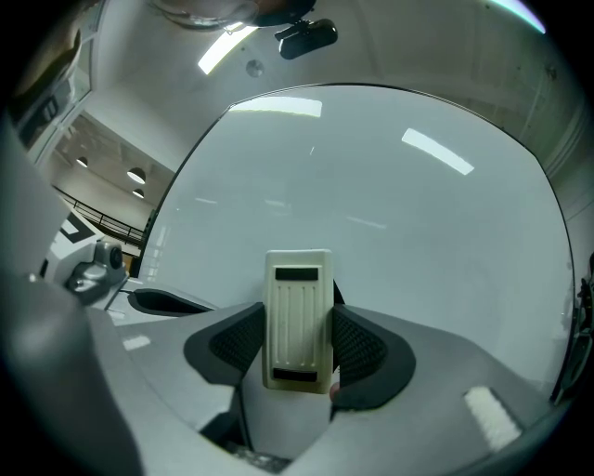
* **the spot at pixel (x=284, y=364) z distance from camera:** 8 cm
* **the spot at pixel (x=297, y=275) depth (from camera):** 10 cm
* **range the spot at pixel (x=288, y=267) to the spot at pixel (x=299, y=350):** 6 cm
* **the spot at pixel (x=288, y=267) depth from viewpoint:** 10 cm
